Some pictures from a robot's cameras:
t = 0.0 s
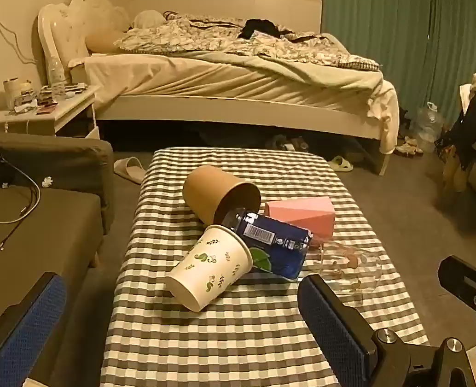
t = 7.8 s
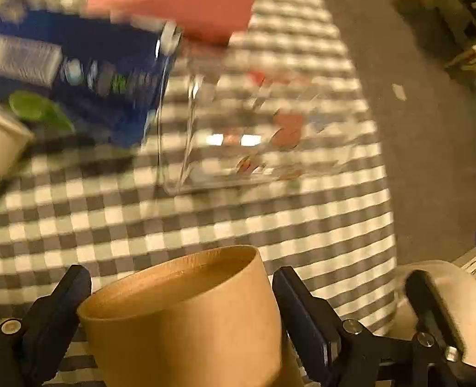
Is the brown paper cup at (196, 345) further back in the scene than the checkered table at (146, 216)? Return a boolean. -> False
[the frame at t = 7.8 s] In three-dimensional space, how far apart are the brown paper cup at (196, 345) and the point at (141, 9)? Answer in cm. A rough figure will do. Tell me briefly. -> Roughly 16 cm in a straight line.
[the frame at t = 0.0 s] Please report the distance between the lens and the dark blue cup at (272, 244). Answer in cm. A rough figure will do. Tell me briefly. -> The depth is 32 cm.
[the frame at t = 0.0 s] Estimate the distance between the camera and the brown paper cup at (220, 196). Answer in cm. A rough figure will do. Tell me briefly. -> Roughly 36 cm from the viewpoint.
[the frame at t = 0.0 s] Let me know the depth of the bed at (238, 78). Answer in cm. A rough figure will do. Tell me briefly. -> I'd say 139 cm.
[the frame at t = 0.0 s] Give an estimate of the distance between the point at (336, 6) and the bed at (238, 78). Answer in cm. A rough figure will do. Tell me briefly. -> Around 208 cm, point to point.
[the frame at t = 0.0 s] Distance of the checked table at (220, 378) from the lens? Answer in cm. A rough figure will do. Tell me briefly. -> I'd estimate 23 cm.
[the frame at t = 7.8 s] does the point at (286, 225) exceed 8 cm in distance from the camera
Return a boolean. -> True
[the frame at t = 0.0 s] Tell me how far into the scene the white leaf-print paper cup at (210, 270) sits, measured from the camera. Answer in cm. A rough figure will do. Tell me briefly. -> Roughly 28 cm from the viewpoint.
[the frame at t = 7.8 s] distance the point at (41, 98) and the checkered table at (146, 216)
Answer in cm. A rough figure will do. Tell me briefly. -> Somewhere around 9 cm.
